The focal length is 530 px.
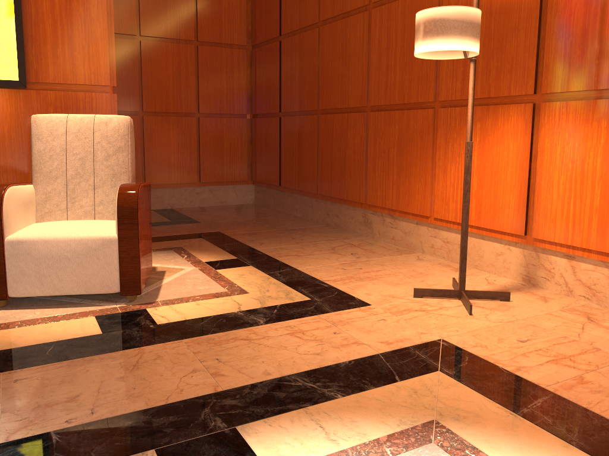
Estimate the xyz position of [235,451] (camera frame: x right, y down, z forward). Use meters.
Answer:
(-0.19, 0.67, 1.44)

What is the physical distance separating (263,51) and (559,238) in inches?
162

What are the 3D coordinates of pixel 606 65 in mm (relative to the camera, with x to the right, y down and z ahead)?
(1463, -686, 2555)

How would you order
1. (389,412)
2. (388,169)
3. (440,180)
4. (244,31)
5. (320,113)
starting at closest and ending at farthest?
1. (389,412)
2. (440,180)
3. (388,169)
4. (320,113)
5. (244,31)

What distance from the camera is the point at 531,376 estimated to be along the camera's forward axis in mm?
1908

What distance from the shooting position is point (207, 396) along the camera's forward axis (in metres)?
1.74

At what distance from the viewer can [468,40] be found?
237 cm

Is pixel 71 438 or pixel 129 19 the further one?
pixel 129 19

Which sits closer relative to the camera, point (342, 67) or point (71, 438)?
point (71, 438)

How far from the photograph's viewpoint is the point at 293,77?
5.36 m

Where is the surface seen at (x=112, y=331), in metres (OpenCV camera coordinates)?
(-0.84, 0.55, 2.30)

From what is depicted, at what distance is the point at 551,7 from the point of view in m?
2.79

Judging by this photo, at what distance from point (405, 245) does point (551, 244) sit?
4.23 ft

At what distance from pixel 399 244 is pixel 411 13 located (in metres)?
1.71

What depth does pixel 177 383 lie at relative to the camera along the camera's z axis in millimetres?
1827

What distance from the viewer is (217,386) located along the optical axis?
1813 mm

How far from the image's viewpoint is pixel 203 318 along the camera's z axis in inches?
97.4

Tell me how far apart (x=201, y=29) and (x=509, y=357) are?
5.05 metres

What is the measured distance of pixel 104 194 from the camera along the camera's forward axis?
2.98 m

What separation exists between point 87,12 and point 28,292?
1.85 meters

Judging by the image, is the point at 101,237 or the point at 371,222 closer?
the point at 101,237

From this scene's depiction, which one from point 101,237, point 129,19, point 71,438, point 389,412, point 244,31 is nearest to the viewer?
point 71,438

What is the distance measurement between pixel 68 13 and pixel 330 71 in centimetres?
223
